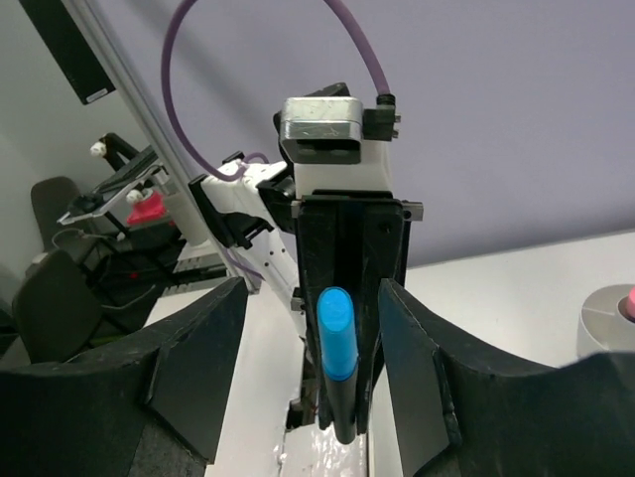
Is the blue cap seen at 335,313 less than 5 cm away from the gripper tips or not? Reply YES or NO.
YES

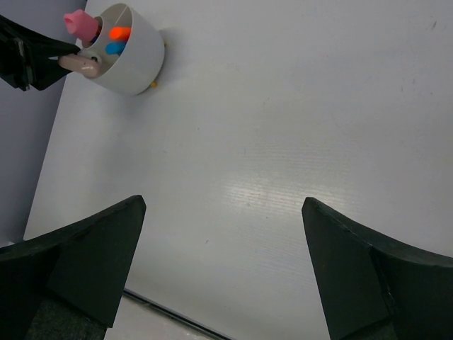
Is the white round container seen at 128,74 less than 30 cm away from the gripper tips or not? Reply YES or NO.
NO

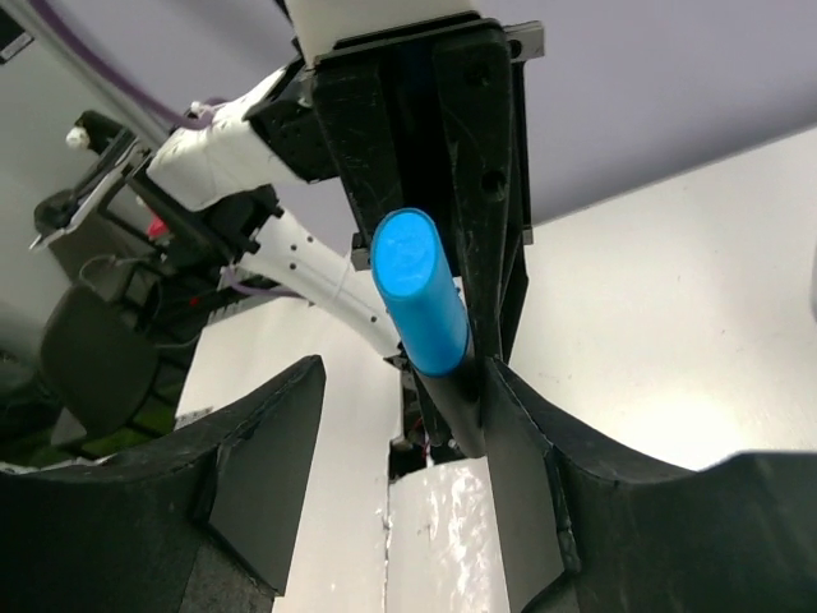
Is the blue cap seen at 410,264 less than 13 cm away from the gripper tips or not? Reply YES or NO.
YES

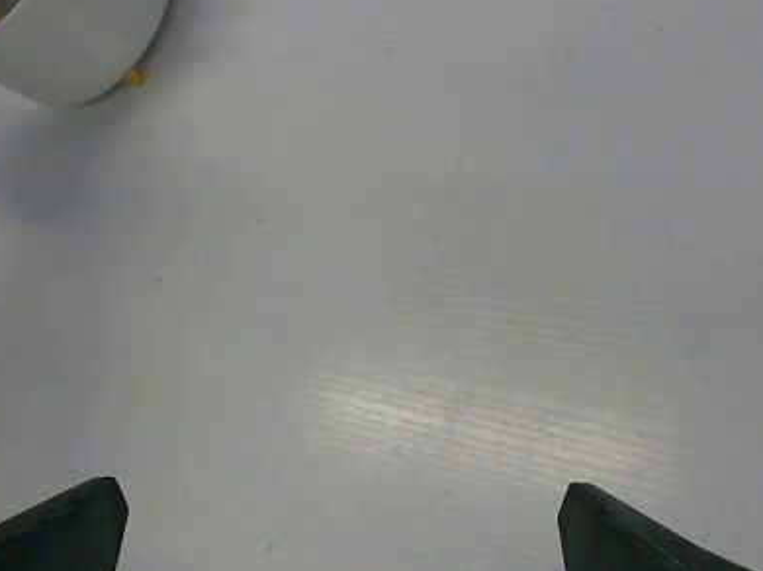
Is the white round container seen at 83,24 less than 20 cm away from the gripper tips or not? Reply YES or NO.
NO

